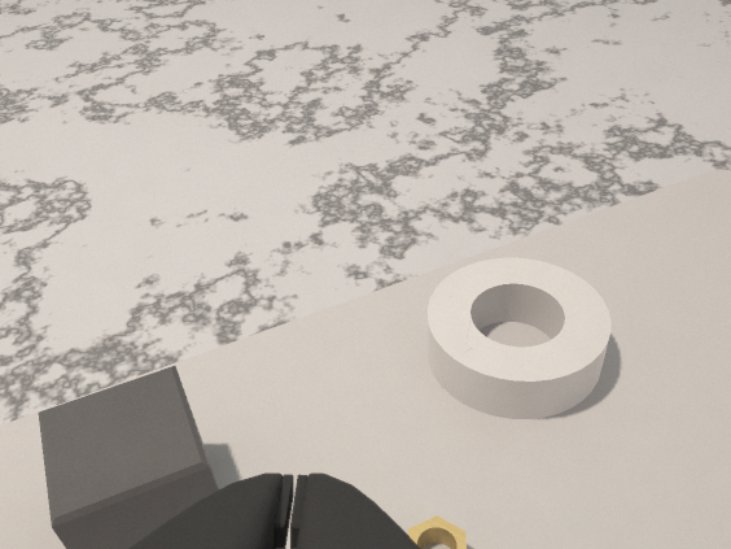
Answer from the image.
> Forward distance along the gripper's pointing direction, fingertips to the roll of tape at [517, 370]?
79 mm
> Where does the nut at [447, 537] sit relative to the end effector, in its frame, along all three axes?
right 39 mm; down 39 mm; forward 43 mm
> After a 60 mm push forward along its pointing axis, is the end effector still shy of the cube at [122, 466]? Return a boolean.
false
